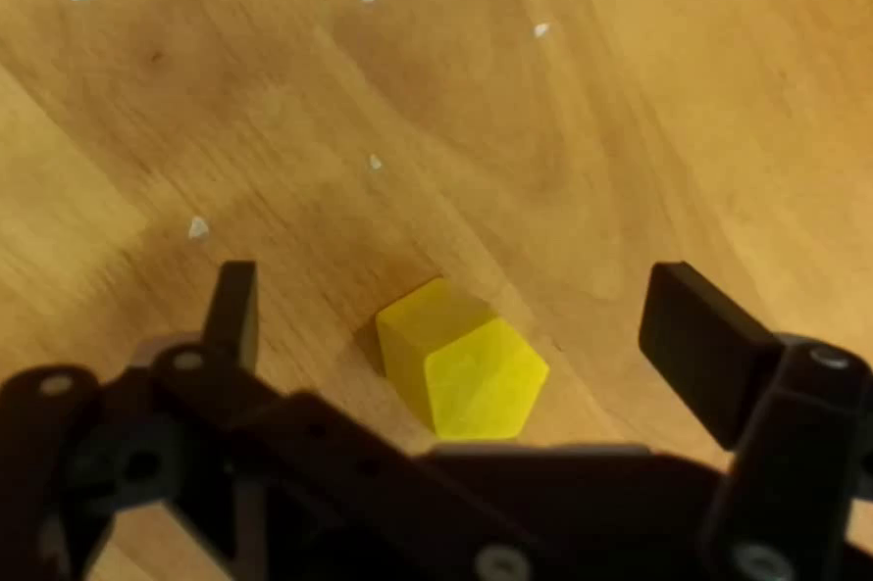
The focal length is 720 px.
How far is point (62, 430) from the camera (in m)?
0.10
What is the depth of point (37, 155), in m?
0.20
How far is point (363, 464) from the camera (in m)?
0.08
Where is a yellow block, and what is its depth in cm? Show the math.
Location: (467, 373)
Edge pixels: (395, 303), (521, 428)
Size in pixels = sqrt((521 - 395)^2 + (428 - 303)^2) = 177 px
True size ≈ 5.4 cm
Depth = focal length * true size / size in pixels = 720 * 5.4 / 177 = 22.0 cm
